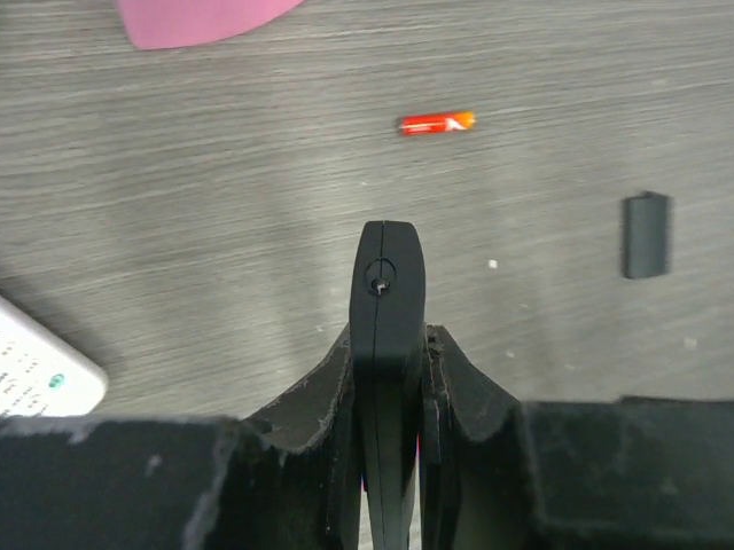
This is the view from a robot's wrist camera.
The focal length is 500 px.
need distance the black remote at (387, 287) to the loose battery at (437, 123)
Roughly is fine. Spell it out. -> two hundred five millimetres
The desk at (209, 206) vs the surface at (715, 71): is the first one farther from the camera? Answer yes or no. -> no
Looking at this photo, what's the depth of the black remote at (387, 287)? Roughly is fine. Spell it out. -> ninety-three millimetres
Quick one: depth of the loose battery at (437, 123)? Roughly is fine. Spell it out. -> two hundred seventy-five millimetres
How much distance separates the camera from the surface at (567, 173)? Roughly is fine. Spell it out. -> three hundred twelve millimetres
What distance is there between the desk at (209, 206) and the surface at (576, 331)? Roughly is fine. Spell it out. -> two hundred forty-six millimetres
